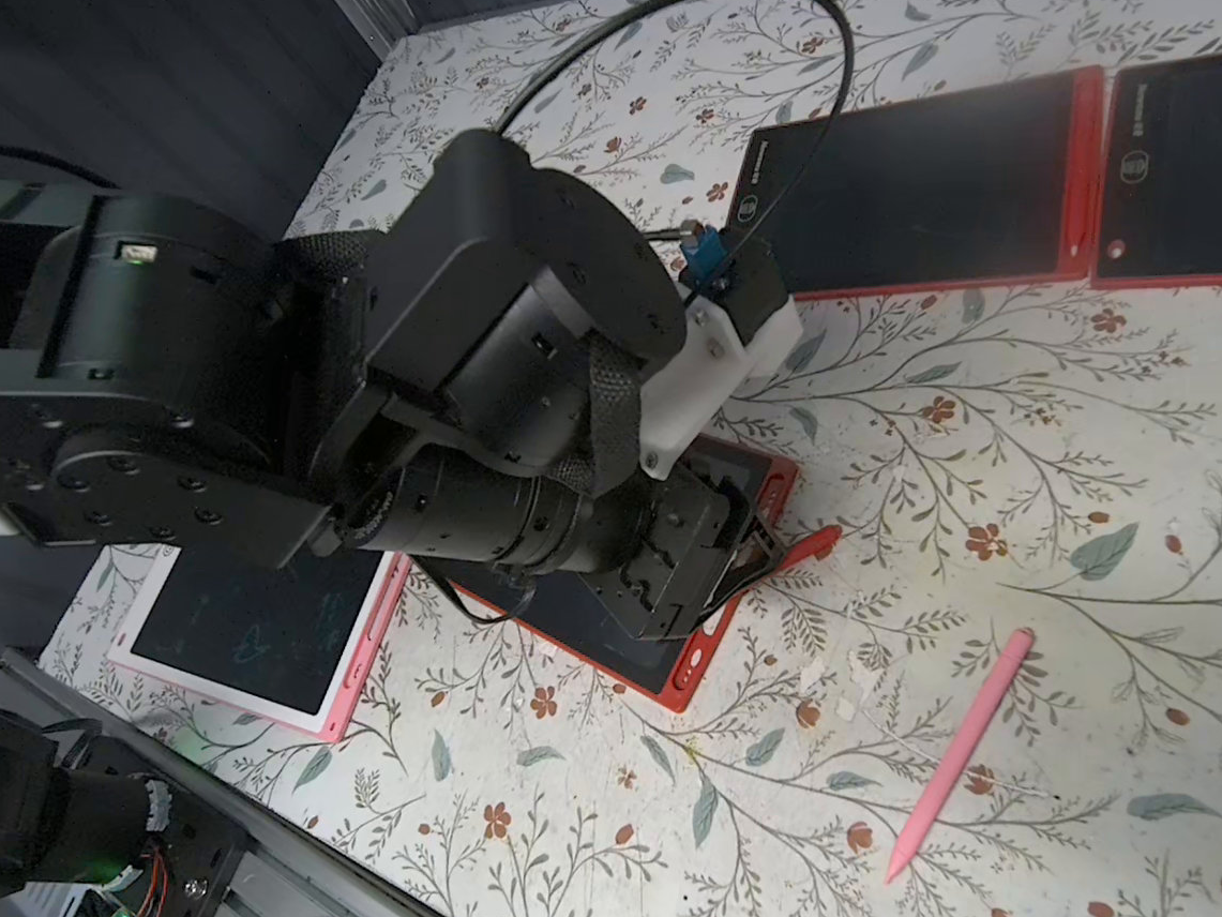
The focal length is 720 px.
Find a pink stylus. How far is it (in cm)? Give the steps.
Location: (991, 697)
Endpoints: (888, 881), (1029, 629)
Size in the image = √((1029 − 888)² + (881 − 629)²) = 289 px
True size ≈ 12.1 cm
Depth = focal length × true size / size in the image = 720 × 12.1 / 289 = 30.1 cm
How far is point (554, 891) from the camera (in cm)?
36.5
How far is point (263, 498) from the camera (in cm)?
18.2
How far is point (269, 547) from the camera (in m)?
0.20
